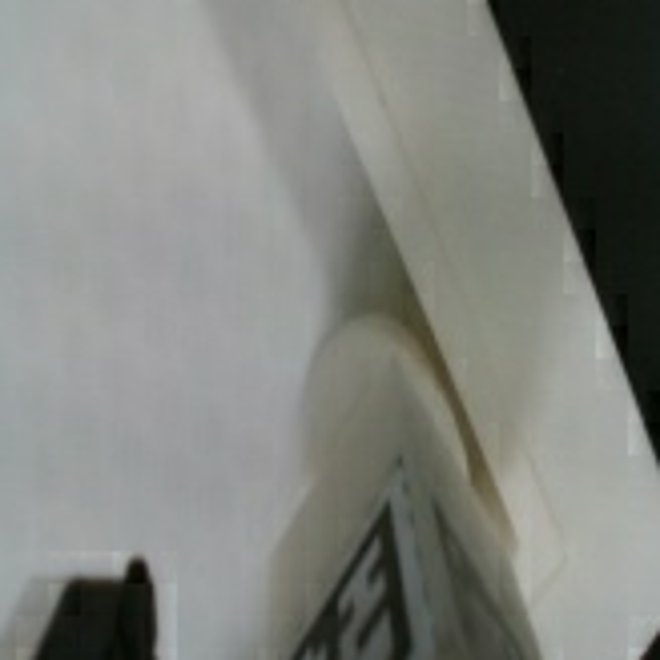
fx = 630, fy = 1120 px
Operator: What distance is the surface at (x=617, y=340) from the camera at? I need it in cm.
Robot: Somewhere near 14.7cm.
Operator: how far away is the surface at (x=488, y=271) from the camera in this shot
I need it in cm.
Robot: It's 11.5cm away.
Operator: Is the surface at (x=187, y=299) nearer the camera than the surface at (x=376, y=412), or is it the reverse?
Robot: The surface at (x=376, y=412) is closest.
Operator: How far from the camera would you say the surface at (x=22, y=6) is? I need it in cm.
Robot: Approximately 13.2cm.
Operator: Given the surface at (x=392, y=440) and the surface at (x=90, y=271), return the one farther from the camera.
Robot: The surface at (x=90, y=271) sits farther back.
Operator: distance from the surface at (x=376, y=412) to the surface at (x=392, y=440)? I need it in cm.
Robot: My estimate is 1.1cm.
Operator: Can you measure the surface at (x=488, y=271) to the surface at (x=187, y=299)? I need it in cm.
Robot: ~6.5cm
